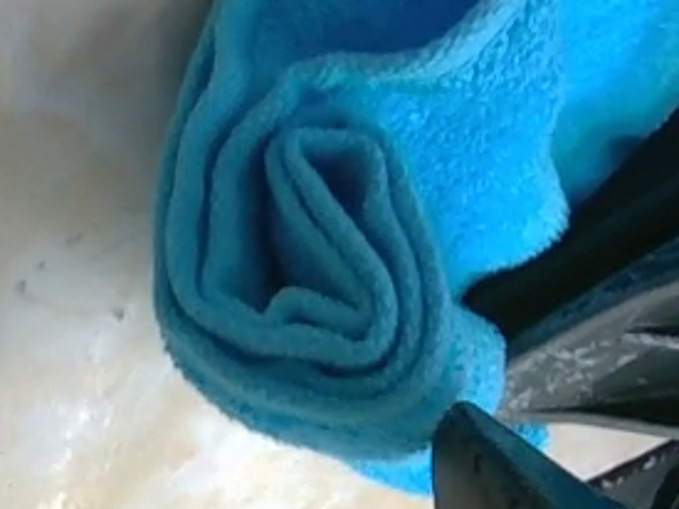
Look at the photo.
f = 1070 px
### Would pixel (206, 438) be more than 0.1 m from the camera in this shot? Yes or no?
yes

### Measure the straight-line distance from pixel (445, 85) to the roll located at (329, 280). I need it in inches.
Roughly 1.2 in.

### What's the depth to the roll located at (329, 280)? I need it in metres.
0.143 m.

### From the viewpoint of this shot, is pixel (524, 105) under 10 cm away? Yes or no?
no

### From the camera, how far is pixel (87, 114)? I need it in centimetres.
Approximately 13.7 cm.

